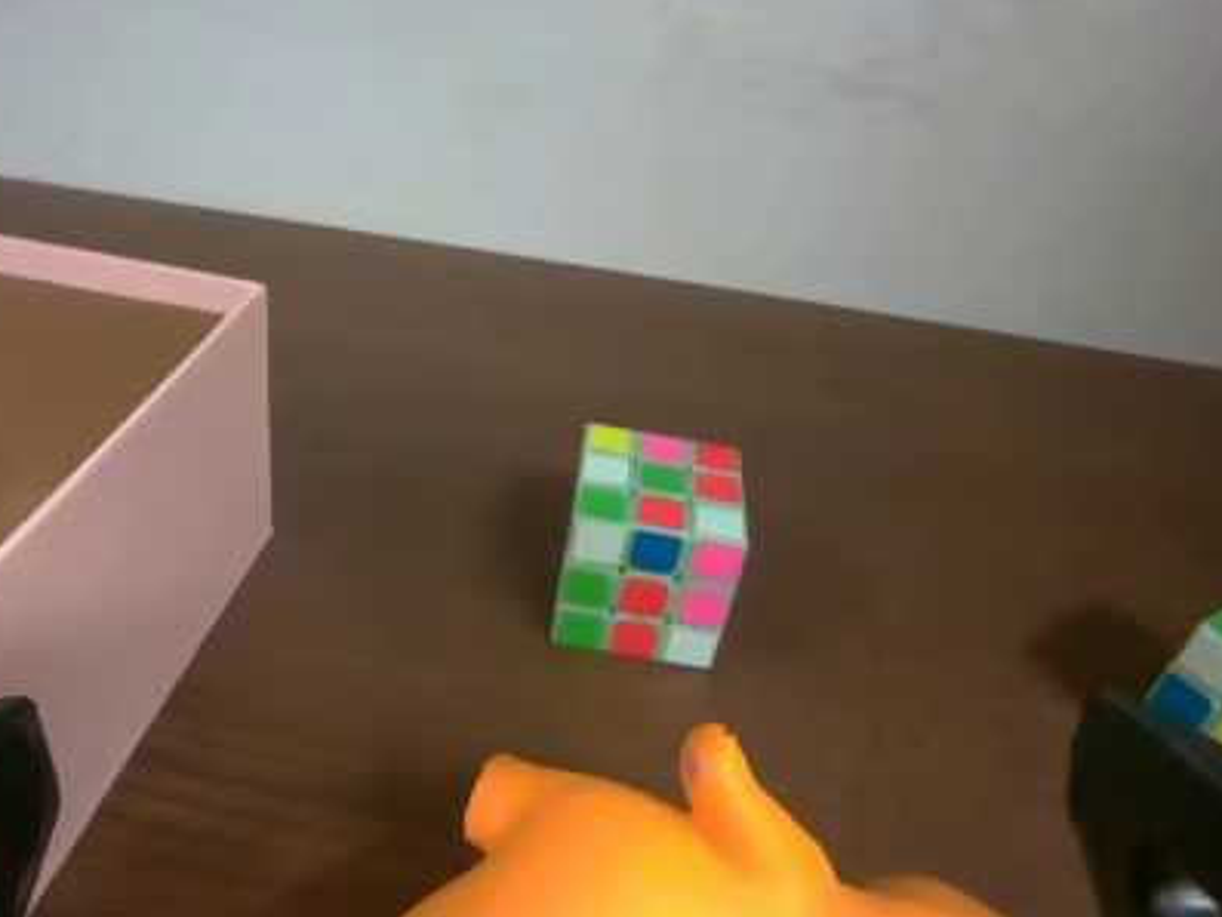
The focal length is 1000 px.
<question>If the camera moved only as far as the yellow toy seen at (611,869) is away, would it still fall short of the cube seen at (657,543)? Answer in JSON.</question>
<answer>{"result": "yes"}</answer>
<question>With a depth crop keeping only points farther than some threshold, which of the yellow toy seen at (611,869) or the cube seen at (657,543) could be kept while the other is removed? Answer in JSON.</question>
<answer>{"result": "the cube"}</answer>
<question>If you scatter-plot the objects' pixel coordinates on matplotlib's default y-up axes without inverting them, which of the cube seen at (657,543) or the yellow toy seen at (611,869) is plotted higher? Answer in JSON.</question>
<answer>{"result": "the yellow toy"}</answer>
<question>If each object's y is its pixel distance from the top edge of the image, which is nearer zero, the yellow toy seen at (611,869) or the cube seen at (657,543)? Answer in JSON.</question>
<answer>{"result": "the cube"}</answer>
